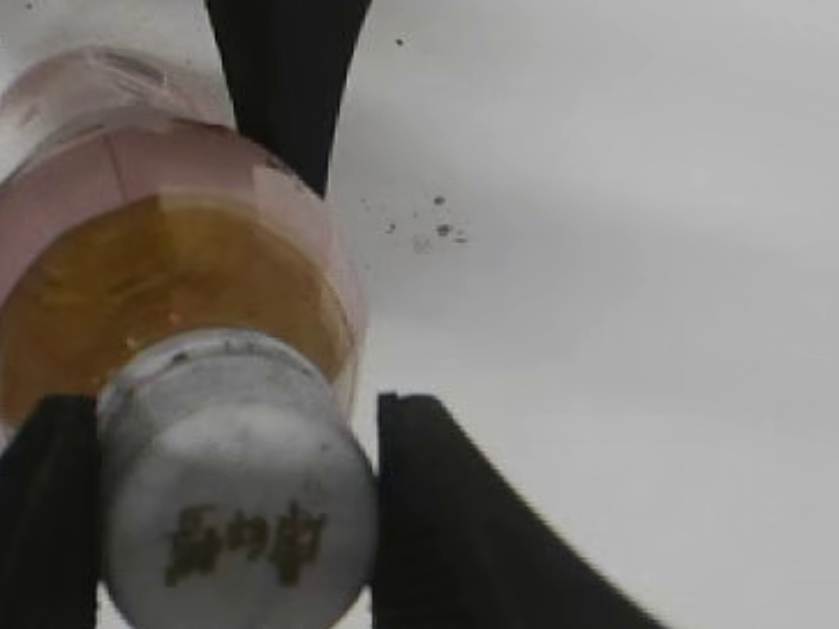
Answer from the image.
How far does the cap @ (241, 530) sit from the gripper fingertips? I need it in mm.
About 8 mm.
